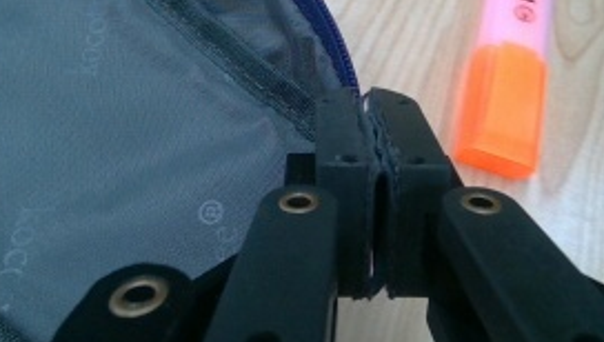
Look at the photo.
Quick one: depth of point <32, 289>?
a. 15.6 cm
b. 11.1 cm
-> b
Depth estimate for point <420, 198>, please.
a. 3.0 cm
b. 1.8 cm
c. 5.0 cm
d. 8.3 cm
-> d
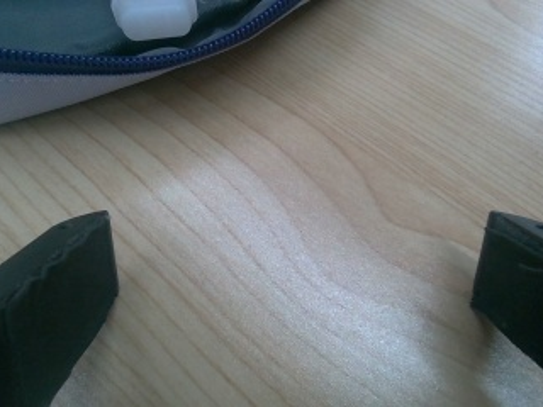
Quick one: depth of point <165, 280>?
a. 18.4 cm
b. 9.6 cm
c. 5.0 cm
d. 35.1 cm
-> b
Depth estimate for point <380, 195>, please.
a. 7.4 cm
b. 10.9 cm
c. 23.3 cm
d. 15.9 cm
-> b
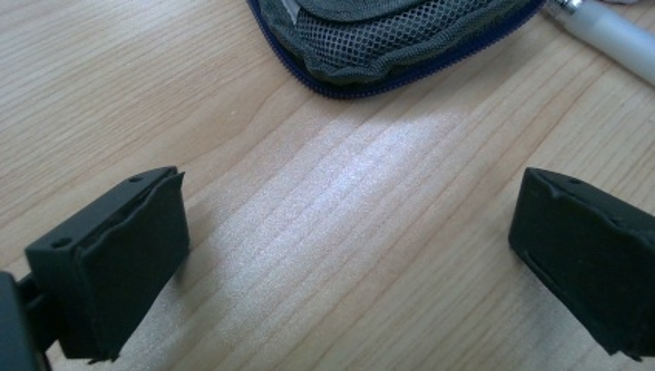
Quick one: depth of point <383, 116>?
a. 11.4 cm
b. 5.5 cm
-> a
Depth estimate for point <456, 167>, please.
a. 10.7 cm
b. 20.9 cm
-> a
